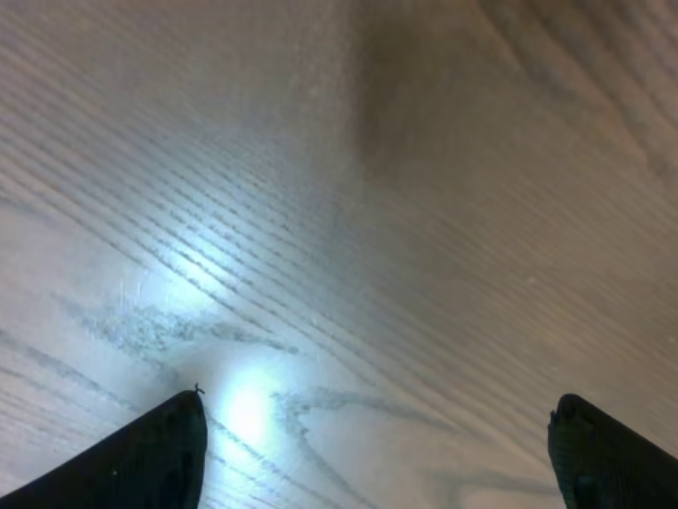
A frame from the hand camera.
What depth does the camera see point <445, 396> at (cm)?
26.2 centimeters
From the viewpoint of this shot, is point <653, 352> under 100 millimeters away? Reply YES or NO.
NO
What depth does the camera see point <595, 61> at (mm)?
212 millimeters
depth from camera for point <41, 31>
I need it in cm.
20.6 centimeters
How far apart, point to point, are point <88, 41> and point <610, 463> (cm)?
24.0 centimeters
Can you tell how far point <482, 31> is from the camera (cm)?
20.8 centimeters
